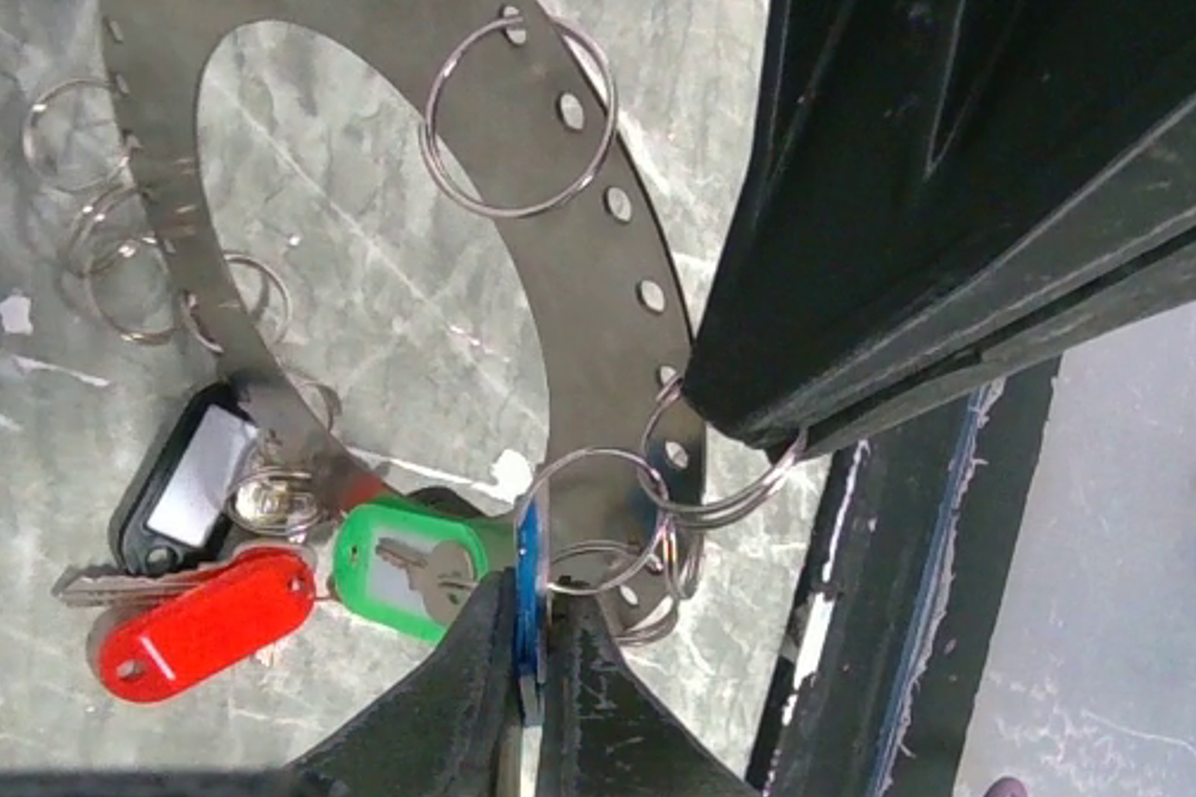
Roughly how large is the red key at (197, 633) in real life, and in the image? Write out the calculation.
Actual size ≈ 4.8 cm
Opposite edges: (104, 686), (309, 570)
Apparent size = √((309 − 104)² + (686 − 570)²) = 236 px
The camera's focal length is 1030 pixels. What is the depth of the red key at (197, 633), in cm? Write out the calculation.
Distance = focal length × actual size / apparent size = 1030 × 4.8 / 236 = 20.9 cm
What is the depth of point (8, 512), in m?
0.206
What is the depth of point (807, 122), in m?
0.106
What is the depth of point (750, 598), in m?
0.346
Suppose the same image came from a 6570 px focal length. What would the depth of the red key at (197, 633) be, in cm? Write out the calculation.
Distance = focal length × actual size / apparent size = 6570 × 4.8 / 236 = 133.6 cm
